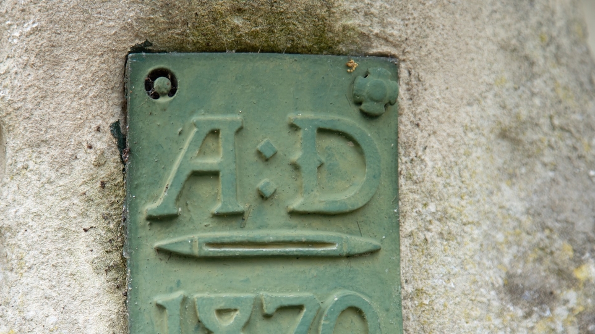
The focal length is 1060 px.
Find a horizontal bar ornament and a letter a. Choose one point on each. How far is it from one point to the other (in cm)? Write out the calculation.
Horizontal bar ornament: at (269, 244), depth ≈ 38.9 cm
Letter a: at (203, 167), depth ≈ 38.7 cm
Difference in the image plane ≈ 3.7 cm
Depth difference = 38.9 − 38.7 = 0.2 cm
Distance = √(difference in the image plane² + depth difference²) = √(3.7² + 0.2²) = 3.7 cm
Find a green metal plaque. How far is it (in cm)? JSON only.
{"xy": [262, 261], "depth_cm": 38.9}
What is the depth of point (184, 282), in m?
0.385
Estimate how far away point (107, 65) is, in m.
0.392
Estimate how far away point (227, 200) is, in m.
0.387
